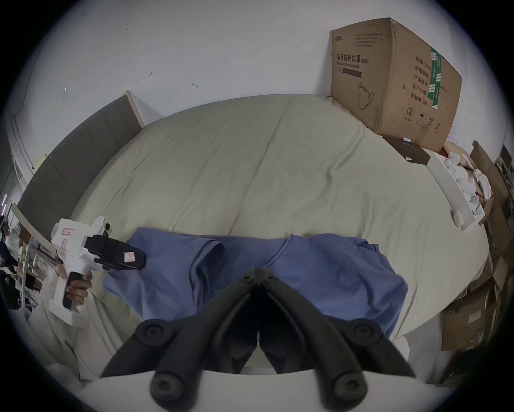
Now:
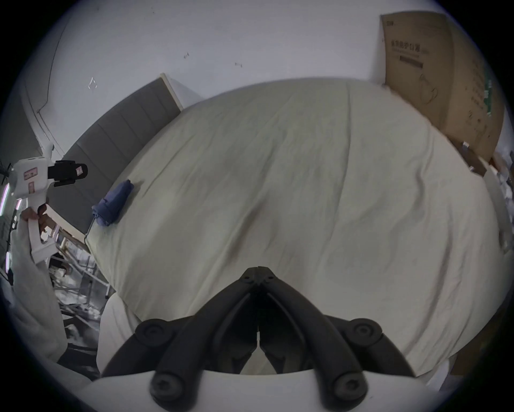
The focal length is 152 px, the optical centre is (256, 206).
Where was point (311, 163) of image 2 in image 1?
[229, 174]
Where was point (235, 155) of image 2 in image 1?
[176, 171]
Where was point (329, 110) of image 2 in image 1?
[260, 126]
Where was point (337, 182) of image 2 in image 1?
[245, 186]
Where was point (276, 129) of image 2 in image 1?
[210, 147]
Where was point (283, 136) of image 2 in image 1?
[214, 153]
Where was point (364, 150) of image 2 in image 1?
[278, 158]
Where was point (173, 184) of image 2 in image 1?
[130, 197]
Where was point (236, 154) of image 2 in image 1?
[176, 170]
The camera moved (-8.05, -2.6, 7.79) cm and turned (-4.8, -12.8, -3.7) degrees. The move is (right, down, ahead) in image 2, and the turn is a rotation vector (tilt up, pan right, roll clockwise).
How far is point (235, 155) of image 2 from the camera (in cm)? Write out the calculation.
Same point in image 1: (176, 171)
Lens distortion: too large to triangulate
Depth ≈ 33.4 cm
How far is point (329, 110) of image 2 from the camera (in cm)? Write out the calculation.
Same point in image 1: (260, 126)
Lens distortion: too large to triangulate
Depth ≈ 35.6 cm
